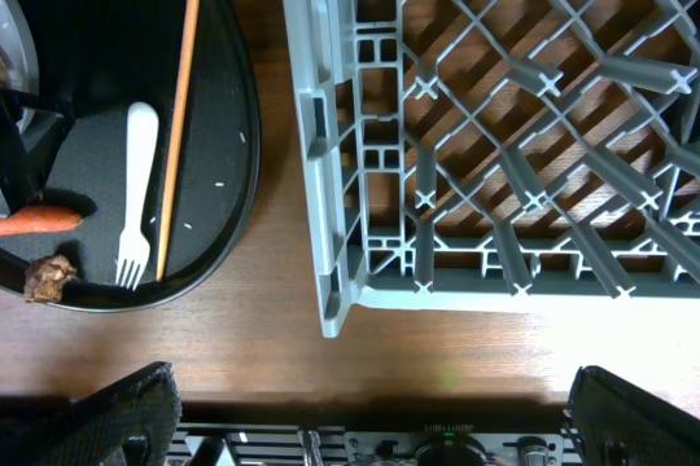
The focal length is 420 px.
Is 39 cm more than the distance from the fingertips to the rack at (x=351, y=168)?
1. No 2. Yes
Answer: 2
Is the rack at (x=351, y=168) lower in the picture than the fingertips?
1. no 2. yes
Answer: 1
